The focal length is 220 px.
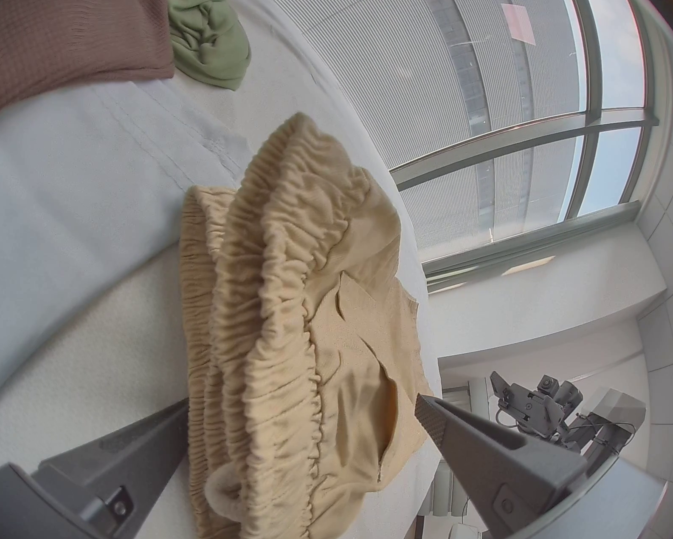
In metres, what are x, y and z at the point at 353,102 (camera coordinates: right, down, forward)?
(0.112, -0.885, 1.025)

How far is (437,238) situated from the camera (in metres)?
1.903

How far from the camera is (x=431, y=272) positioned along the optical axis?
2007mm

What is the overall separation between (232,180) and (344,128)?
46.5 centimetres

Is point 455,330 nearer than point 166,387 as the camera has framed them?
No

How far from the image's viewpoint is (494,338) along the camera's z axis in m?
1.642

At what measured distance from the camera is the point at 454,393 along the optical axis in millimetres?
1964

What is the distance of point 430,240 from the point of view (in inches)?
75.43

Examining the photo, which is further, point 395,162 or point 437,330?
point 437,330

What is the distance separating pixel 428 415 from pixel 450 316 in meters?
2.145

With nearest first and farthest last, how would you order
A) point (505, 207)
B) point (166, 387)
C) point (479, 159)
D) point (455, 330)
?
point (166, 387)
point (479, 159)
point (505, 207)
point (455, 330)

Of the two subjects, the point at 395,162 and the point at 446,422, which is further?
the point at 395,162

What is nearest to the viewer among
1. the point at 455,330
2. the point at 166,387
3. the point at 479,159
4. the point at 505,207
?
the point at 166,387

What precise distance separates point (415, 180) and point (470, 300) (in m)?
1.241

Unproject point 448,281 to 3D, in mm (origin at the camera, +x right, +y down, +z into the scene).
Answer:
(1073, 99, 2007)

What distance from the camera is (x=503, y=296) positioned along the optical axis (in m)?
1.757

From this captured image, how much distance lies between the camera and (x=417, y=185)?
143.7 cm

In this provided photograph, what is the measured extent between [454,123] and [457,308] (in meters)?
1.522

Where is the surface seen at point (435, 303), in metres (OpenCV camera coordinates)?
(0.977, 0.313, 2.063)

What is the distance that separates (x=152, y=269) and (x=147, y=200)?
0.027 metres

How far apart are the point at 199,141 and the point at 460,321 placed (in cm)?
220.8

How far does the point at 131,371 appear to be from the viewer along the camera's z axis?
50 millimetres

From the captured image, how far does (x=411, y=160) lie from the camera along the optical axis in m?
1.375
